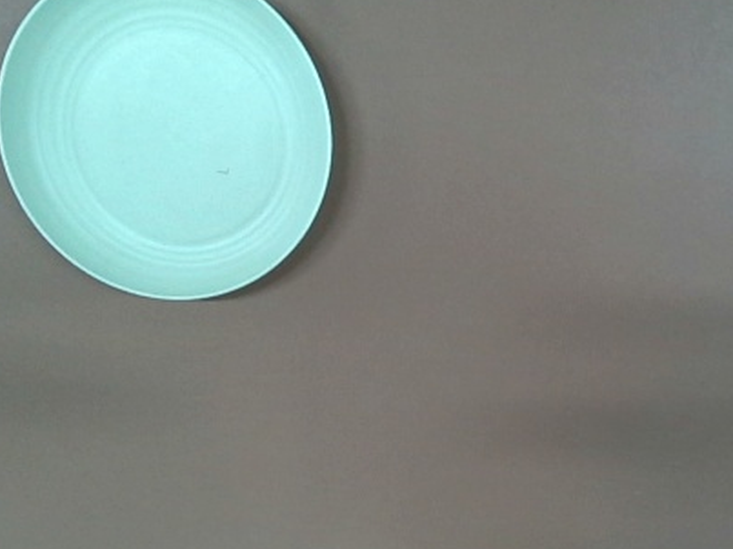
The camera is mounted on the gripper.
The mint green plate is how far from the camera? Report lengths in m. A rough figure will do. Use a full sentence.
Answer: The camera's distance to the mint green plate comes out to 0.49 metres.
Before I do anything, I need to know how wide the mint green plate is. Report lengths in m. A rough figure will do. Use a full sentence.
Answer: In reality, the mint green plate is 0.22 metres wide.
